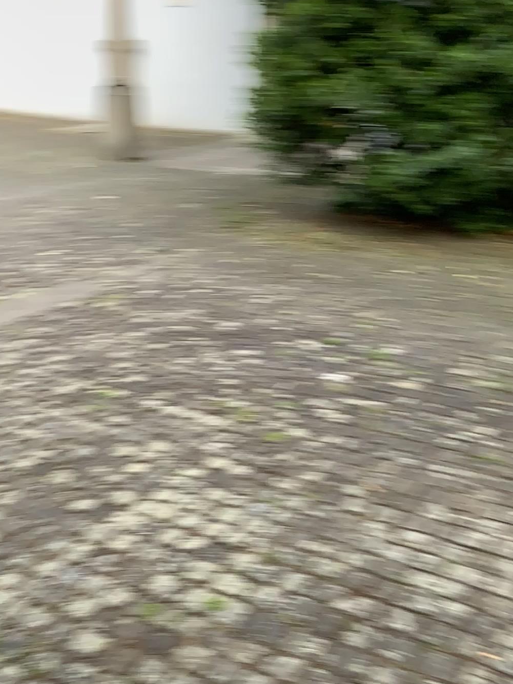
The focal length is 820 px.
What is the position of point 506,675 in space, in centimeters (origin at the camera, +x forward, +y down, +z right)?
(201, 82, 62)

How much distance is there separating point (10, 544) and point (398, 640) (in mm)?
1245

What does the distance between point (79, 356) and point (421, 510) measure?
2.10m

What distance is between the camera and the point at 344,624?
2199 millimetres

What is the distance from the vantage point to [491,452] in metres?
3.21

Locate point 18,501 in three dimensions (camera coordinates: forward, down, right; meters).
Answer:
(2.82, 0.56, -0.83)

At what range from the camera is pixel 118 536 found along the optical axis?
8.58ft

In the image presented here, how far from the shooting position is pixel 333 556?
2511 mm

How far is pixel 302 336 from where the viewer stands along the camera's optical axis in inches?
179

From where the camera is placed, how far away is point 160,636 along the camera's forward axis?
84.5 inches

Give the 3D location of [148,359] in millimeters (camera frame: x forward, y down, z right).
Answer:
(4163, 92, -549)

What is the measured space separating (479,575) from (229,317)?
2692 mm

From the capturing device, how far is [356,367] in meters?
4.08

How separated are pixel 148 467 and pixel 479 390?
1.64 m

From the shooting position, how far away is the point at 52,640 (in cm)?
213

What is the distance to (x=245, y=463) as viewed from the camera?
10.2 ft
